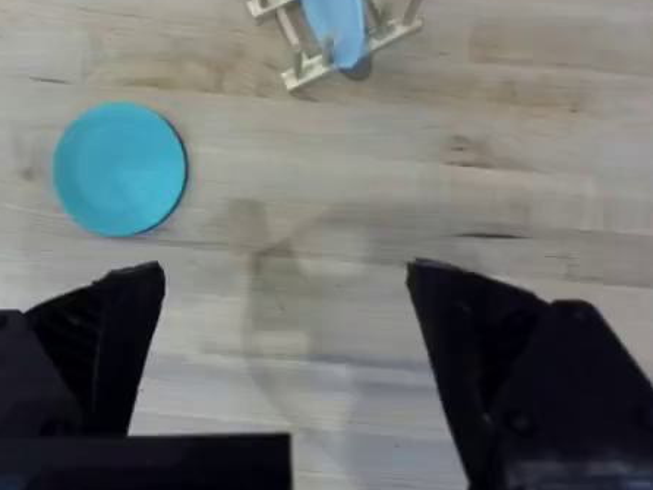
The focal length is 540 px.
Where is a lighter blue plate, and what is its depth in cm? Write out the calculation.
Position in the image: (120, 161)
Endpoints: (53, 169), (186, 169)
Size in pixels = 186 - 53 = 133 px
True size: about 11.6 cm
Distance from the camera = focal length * true size / size in pixels = 540 * 11.6 / 133 = 47.1 cm
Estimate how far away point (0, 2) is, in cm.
47.0
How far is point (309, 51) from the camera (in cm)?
46.5
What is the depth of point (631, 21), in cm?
46.3
